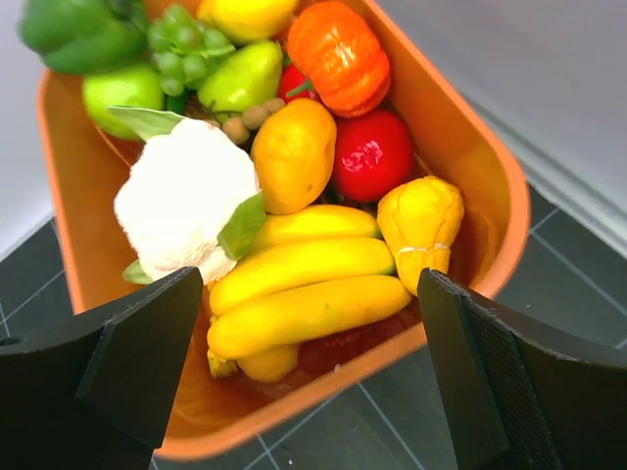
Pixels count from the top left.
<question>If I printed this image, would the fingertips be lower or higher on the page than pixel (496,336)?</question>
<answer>The fingertips are higher in the image.</answer>
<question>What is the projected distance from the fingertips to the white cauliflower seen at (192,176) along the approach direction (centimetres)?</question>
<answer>I'd say 9.2cm.</answer>
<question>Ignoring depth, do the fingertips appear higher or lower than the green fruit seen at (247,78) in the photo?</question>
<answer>In the photo, the fingertips appear lower than the green fruit seen at (247,78).</answer>
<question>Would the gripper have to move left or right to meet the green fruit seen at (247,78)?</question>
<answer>Left, as far as I can tell.</answer>
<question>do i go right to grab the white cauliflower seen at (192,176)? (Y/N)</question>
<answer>N</answer>
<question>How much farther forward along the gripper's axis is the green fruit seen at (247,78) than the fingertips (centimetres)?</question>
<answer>23.0cm ahead.</answer>
